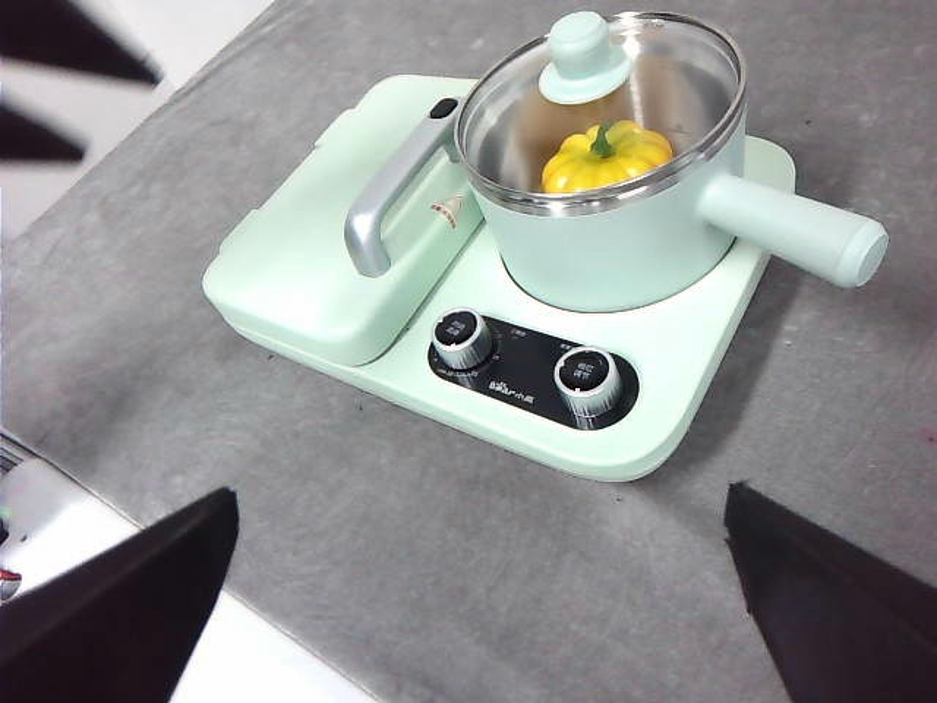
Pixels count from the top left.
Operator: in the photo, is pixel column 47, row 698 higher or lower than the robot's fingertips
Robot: Lower.
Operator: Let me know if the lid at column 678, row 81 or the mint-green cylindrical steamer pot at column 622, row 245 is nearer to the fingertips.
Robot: The mint-green cylindrical steamer pot.
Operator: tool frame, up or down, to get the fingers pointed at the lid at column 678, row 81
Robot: Up.
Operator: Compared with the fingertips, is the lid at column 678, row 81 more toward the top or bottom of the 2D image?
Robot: Top.
